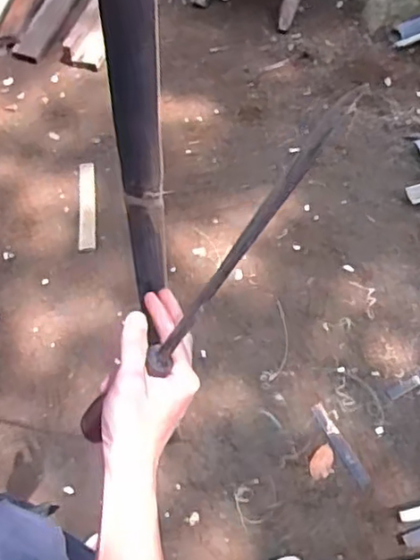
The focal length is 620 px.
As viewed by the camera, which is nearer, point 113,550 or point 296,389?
point 113,550

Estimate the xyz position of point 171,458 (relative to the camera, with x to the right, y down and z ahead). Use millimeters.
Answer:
(-92, 421, 1469)

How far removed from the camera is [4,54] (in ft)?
7.319

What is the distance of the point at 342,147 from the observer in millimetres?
2036

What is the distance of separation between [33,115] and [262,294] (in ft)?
3.292

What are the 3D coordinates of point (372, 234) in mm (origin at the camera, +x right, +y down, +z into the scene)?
(472, -132, 1810)

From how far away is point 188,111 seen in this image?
2081 millimetres

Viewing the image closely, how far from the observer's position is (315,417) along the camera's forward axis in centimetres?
154.3

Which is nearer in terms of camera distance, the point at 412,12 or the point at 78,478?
the point at 78,478

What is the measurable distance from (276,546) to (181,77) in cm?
155.4

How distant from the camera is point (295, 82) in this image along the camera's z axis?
2178mm

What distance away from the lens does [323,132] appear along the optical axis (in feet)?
6.678

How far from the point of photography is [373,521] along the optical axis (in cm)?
143.1

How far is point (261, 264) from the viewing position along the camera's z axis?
1.771 meters

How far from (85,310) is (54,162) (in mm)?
549

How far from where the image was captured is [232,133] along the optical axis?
2027 millimetres

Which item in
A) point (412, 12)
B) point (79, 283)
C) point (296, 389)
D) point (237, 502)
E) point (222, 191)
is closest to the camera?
point (237, 502)

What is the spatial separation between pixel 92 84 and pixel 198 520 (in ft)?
4.843

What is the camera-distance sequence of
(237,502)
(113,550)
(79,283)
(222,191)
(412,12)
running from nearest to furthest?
(113,550) → (237,502) → (79,283) → (222,191) → (412,12)

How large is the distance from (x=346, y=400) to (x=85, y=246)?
84.7 centimetres

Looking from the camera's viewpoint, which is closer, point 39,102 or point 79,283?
point 79,283

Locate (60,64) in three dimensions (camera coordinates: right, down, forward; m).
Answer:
(-0.528, -0.759, 2.193)

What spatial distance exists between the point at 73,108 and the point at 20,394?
101.0 centimetres
